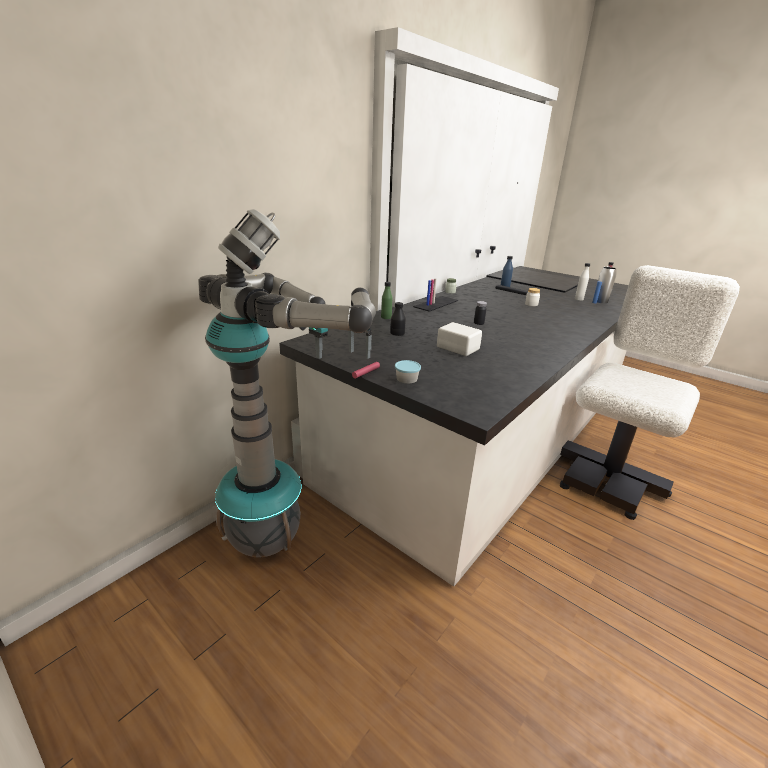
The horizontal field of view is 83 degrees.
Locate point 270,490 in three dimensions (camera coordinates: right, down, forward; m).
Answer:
(-0.477, 0.447, 1.825)

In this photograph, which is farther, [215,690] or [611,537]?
[611,537]

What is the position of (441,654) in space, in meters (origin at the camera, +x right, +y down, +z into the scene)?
(0.217, 1.020, 1.638)

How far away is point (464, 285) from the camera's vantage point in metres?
3.148

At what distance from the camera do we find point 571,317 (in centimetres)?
256.8

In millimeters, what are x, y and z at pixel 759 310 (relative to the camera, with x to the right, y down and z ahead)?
(3095, -606, 3581)

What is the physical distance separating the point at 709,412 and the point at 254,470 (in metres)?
3.443

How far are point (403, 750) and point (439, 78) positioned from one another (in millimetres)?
2911

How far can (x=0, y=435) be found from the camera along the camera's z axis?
1.418 meters

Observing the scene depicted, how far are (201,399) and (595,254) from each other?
3.909 m

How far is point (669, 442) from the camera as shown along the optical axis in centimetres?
297.3

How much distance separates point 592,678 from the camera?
1580 mm

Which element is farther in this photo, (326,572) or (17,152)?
(326,572)

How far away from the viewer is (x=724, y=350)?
3822 millimetres

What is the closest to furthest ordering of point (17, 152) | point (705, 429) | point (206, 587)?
point (17, 152), point (206, 587), point (705, 429)

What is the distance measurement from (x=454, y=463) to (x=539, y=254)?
3.481 m

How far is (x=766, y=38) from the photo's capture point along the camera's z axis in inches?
120.84

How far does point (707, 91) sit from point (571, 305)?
224.7cm

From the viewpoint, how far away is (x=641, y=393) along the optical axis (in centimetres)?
220.8

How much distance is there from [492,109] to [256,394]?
7.814 ft

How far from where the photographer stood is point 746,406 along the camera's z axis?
3.474 metres

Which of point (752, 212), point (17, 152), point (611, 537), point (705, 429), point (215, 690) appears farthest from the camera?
point (752, 212)
